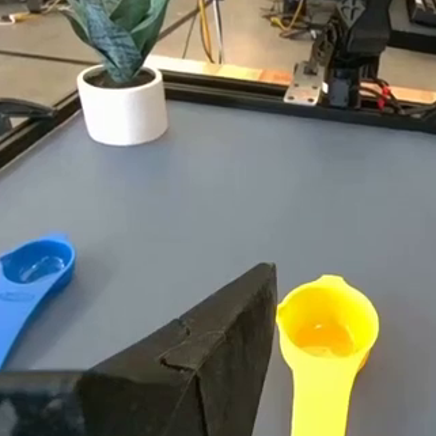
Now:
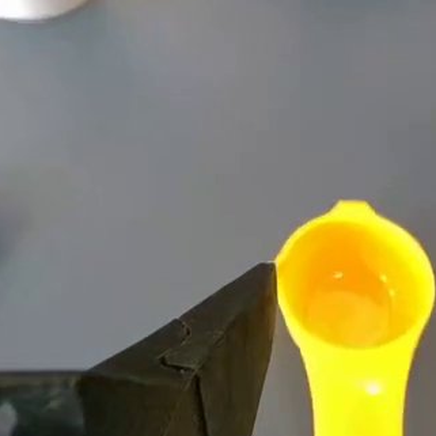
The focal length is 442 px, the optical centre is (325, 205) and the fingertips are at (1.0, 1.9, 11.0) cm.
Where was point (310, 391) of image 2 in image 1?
[293, 396]
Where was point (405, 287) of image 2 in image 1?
[360, 331]
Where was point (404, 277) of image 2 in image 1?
[360, 325]
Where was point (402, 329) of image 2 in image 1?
[356, 349]
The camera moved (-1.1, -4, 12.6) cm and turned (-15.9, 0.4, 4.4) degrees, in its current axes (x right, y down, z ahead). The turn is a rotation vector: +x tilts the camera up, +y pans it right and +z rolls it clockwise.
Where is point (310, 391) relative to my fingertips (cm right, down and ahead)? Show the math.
In image 1: (293, 396)
Lens distortion: small
With the camera's turn undone = (293, 396) rotated by (15.9, -0.4, -4.4) degrees = (302, 265)
Parallax in y = 265 - 391 = -126 px
Pixels from centre = 265 - 205 = 60 px
Depth = (focal length × move down - pixels from centre × move ahead) / parallax = (442 × (-4) - 60 × 12.6) / (-126) = (-1768 - 756) / (-126) = -2524 / (-126) = 20.0 cm
Right of the camera = (x - centre x) × depth / focal length = (310 - 325) × 20.0 / 442 = -0.7 cm
Down from the camera = (y - centre y) × depth / focal length = (391 - 205) × 20.0 / 442 = 8.4 cm
From the fingertips = (right, down, depth) - fingertips = (-0.7, 8.4, 20.0) - (1.0, 1.9, 11.0) = (-1.7, 6.5, 9.0) cm
Between the fingers? no
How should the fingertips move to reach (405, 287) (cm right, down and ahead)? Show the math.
In image 1: (360, 331)
Lens distortion: small
With the camera's turn undone = (360, 331) rotated by (15.9, -0.4, -4.4) degrees = (360, 202)
Parallax in y = 202 - 287 = -85 px
Pixels from centre = 202 - 205 = -3 px
Depth = (focal length × move down - pixels from centre × move ahead) / parallax = (442 × (-4) - (-3) × 12.6) / (-85) = (-1768 - (-37.8)) / (-85) = -1730.2 / (-85) = 20.4 cm
Right of the camera = (x - centre x) × depth / focal length = (405 - 325) × 20.4 / 442 = 3.7 cm
Down from the camera = (y - centre y) × depth / focal length = (287 - 205) × 20.4 / 442 = 3.8 cm
From the fingertips = (right, down, depth) - fingertips = (3.7, 3.8, 20.4) - (1.0, 1.9, 11.0) = (2.7, 1.9, 9.4) cm
Between the fingers? no
